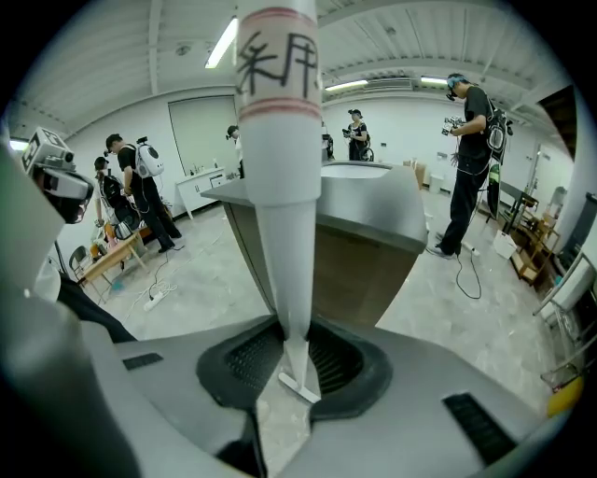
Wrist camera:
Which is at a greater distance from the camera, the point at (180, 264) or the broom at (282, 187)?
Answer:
point at (180, 264)
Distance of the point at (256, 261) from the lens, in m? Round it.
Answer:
0.43
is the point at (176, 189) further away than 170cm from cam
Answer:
yes
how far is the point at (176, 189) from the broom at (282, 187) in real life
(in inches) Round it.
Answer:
137
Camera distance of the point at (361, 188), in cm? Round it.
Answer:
19
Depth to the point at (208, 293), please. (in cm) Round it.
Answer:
98
